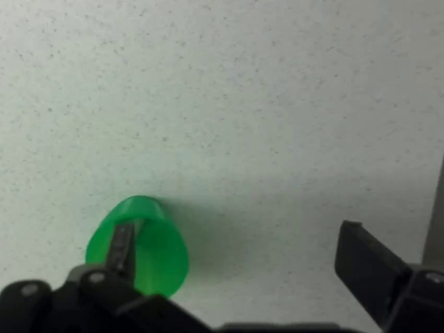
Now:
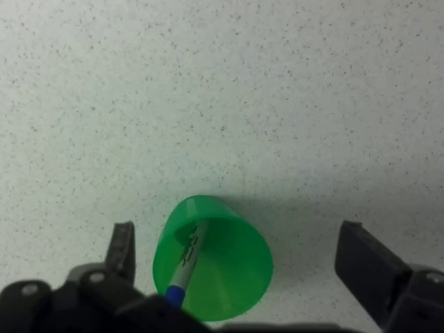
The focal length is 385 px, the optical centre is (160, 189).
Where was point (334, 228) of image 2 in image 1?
[257, 235]
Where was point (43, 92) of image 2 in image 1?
[5, 90]
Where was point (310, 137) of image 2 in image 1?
[240, 153]
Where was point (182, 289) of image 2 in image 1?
hidden
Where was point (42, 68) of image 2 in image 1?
[6, 70]
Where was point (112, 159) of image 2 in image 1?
[65, 156]
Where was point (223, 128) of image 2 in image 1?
[165, 139]
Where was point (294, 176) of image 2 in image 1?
[224, 186]
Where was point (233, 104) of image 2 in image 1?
[175, 118]
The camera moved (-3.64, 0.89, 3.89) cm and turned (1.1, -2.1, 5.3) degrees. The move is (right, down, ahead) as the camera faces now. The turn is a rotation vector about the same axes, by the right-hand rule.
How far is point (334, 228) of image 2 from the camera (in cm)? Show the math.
Match in image 1: (257, 235)
Lens distortion: small
Without the rotation = (257, 235) rotated by (-1.1, 2.1, -5.3) degrees = (277, 233)
Parallax in x = 277 − 334 = -57 px
Pixels from centre = 277 − 160 = 117 px
Depth = (focal length × move right − pixels from centre × move ahead) ÷ parallax = (385 × (-3.64) − 117 × 3.89) ÷ (-57) = (-1401.4 − 455.13) ÷ (-57) = -1856.53 ÷ (-57) = 32.6 cm
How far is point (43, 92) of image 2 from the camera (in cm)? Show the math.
Match in image 1: (5, 90)
Lens distortion: small
Without the rotation = (5, 90) rotated by (-1.1, 2.1, -5.3) degrees = (14, 113)
Parallax in x = 14 − 43 = -29 px
Pixels from centre = 14 − 160 = -146 px
Depth = (focal length × move right − pixels from centre × move ahead) ÷ parallax = (385 × (-3.64) − (-146) × 3.89) ÷ (-29) = (-1401.4 − (-567.94)) ÷ (-29) = -833.46 ÷ (-29) = 28.7 cm
